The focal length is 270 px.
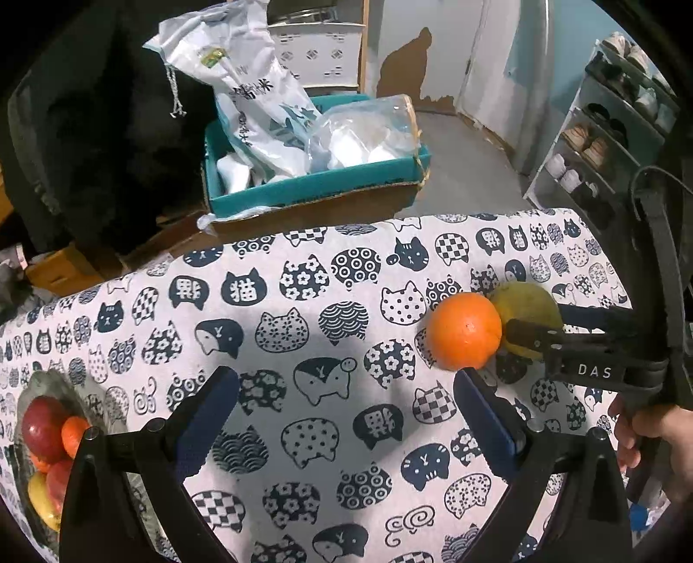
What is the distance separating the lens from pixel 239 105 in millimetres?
287

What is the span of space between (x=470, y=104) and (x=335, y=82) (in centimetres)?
134.4

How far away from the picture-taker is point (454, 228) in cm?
25.4

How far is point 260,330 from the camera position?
7.83 inches

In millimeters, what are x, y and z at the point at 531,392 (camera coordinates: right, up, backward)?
(180, -96, -196)

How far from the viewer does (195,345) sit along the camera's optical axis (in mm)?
170

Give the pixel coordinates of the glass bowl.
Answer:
(93, 405)

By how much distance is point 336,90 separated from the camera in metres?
0.48

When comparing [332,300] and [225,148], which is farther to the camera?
[225,148]

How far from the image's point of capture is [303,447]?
0.16 metres

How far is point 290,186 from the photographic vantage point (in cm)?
32.7

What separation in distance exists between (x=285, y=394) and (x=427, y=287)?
15.1 cm

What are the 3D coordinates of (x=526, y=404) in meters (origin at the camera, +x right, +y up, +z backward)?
(0.171, -0.105, -0.190)

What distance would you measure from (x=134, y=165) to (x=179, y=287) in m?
0.37

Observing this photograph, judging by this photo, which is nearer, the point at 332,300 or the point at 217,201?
the point at 332,300

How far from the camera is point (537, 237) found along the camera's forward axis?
0.28 metres

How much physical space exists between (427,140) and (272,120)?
1070 mm

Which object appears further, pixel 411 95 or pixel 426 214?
pixel 411 95
